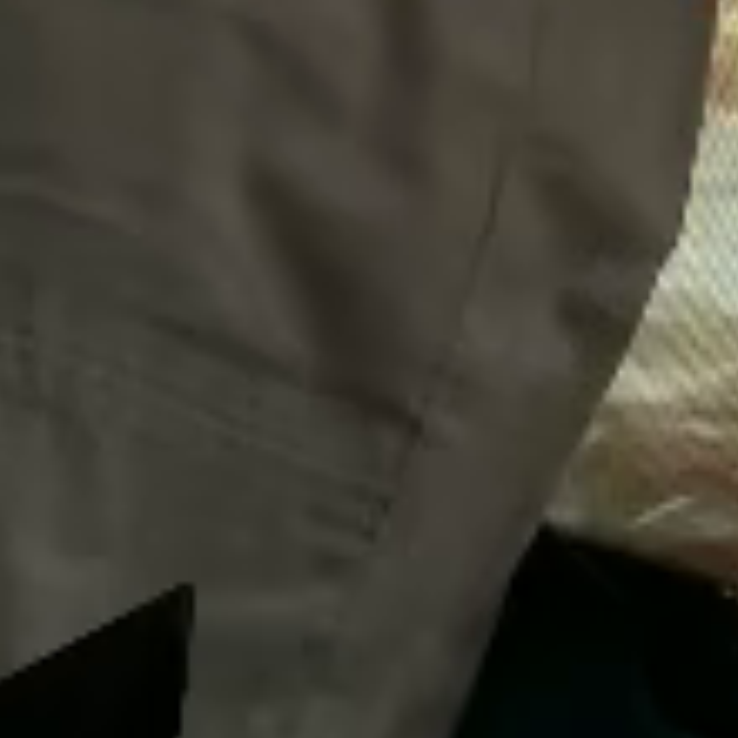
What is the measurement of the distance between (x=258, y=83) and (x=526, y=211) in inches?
1.95

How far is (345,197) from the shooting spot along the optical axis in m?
0.267

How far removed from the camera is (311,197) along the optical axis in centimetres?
27.0

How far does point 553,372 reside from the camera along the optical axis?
26.2 centimetres

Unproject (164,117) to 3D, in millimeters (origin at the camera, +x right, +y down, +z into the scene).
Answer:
(-34, -42, 272)

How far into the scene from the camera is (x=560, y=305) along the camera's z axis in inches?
10.03

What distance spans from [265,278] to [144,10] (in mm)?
49

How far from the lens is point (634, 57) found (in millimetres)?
224

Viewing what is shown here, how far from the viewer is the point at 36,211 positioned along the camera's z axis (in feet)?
0.956

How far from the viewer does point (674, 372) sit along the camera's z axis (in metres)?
0.247

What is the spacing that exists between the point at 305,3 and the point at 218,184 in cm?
3.8

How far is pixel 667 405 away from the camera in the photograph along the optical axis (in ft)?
0.823

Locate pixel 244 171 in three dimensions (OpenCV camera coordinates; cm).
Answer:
(-2.1, -3.3, 27.2)

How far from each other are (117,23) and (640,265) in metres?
0.095

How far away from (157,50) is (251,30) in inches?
0.72

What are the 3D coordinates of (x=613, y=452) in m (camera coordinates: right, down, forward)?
(0.040, 0.014, 0.263)

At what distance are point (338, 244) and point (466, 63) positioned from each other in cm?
4.5

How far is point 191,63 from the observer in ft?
0.870
